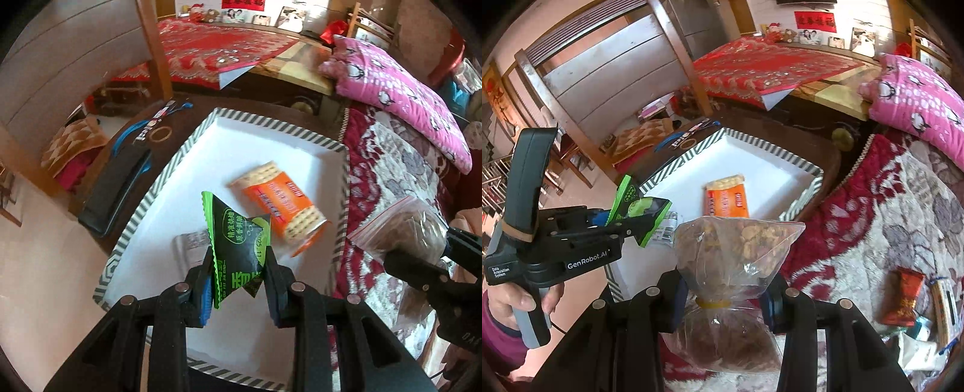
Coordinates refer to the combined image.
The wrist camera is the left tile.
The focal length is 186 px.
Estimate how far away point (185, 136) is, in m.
0.296
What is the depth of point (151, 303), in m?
0.068
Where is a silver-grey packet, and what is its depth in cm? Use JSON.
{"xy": [190, 250], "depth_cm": 20.1}
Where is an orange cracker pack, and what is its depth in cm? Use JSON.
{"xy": [283, 208], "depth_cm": 20.8}
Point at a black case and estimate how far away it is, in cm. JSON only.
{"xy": [117, 190], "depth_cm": 23.1}
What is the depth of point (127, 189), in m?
0.232
